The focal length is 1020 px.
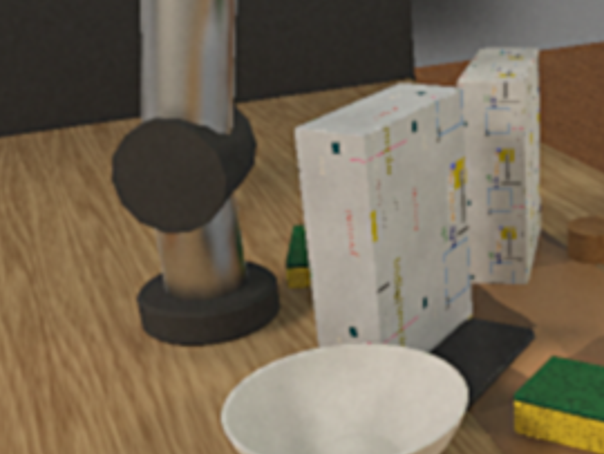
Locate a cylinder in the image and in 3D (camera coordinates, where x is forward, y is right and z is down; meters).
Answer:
(593,240), at (1.023, 0.298, 0.012)

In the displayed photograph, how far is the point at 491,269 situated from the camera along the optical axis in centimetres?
100.8

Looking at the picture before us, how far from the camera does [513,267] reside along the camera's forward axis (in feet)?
3.282

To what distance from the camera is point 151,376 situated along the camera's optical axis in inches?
35.79

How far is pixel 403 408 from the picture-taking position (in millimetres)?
776

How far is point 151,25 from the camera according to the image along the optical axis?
2.913 feet

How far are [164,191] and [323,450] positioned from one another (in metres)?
0.283

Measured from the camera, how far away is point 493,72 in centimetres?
97.3

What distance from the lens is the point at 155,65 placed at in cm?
89.7

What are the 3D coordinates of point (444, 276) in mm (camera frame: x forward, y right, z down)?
(890, 124, 43)

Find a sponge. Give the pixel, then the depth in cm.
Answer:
(598, 410), 70.6 cm

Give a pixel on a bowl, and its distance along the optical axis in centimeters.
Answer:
(345, 419), 78.7 centimeters

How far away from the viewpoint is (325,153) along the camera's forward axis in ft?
2.575

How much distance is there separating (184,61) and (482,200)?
12.12 inches

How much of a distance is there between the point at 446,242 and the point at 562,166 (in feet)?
1.721

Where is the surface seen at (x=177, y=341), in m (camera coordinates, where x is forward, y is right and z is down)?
(0.954, -0.112, 0.104)
